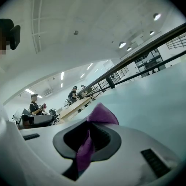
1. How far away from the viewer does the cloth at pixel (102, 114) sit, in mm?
103 mm.
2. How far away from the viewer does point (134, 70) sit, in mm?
5536 mm.
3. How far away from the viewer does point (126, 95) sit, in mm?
400 mm.
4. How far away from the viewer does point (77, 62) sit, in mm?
2456 mm.
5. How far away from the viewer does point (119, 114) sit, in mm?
268 mm.
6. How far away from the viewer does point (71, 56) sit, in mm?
2256 mm.
